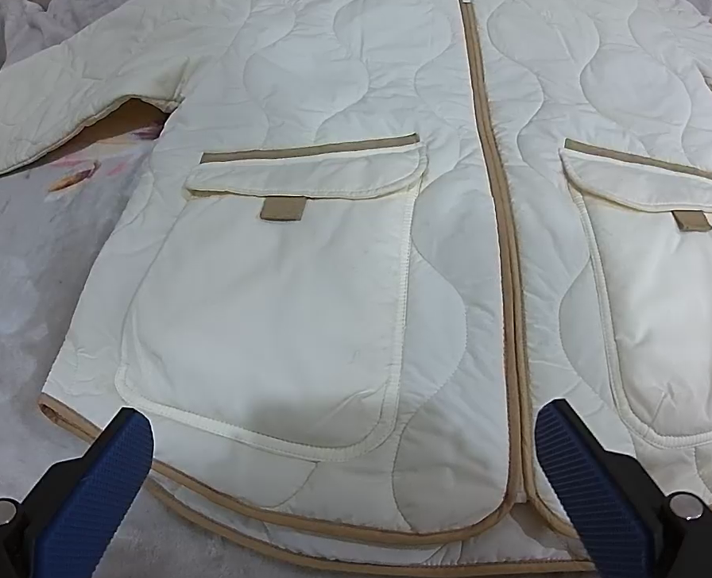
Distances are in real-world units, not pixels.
### Let me check the distance from the point at (478,76) to the point at (25,66).
50.5 cm

### In this picture, how far from the camera is the point at (512,148)?
32.9 cm

### Depth estimate for the point at (442,223), please.
28.8 cm

### I want the depth gap: how far behind the point at (454,501) is the point at (478,76)?
16.6 cm

